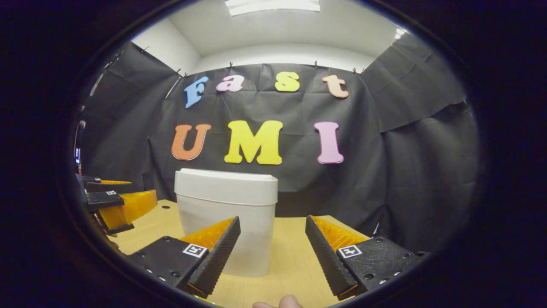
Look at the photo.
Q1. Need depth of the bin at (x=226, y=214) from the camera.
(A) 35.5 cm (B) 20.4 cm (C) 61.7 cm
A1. (B)

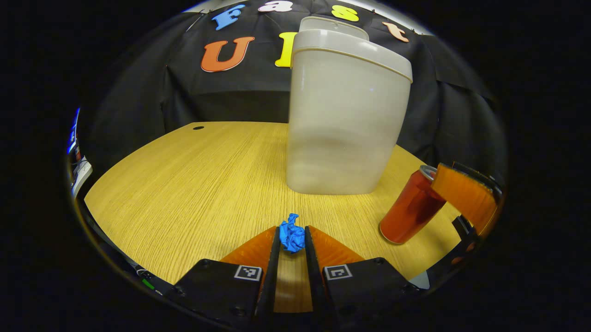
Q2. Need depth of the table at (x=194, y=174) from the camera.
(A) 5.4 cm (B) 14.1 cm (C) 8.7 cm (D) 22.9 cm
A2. (D)

